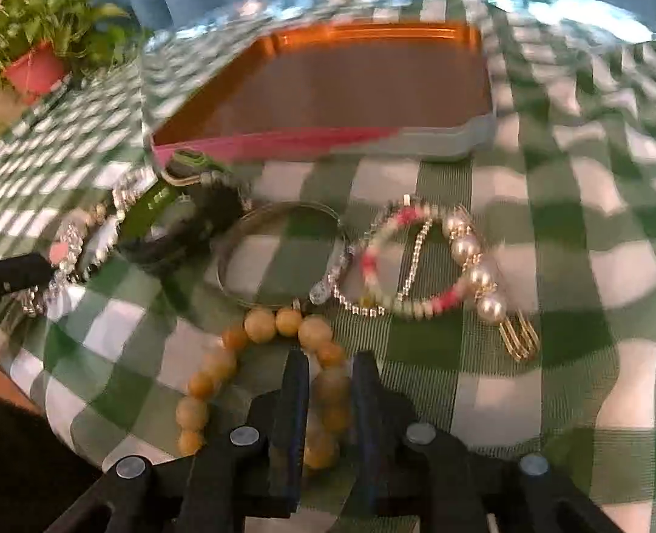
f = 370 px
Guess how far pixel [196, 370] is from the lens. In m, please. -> 0.141 metres
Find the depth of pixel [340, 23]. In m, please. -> 0.359 metres
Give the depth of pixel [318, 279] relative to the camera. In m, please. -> 0.159 metres
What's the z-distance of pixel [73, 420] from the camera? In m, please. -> 0.133 metres
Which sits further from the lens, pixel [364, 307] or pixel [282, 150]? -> pixel [282, 150]
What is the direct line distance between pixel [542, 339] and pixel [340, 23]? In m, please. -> 0.392 metres
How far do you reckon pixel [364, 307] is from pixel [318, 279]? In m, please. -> 0.026 metres
